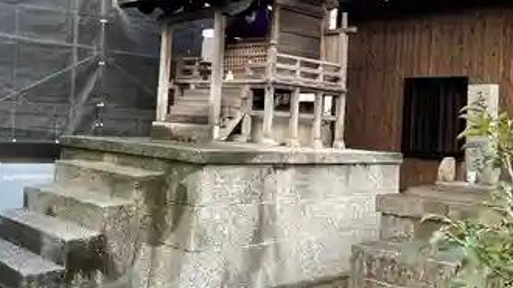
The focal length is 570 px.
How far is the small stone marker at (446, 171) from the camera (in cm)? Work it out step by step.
Opposite edges: (446, 156), (446, 182)
Physical size across the line of sight: about 23.9 cm
Size in pixels = 182 - 156 = 26 px
Depth = focal length * physical size / size in pixels = 570 * 23.9 / 26 = 524.0 cm
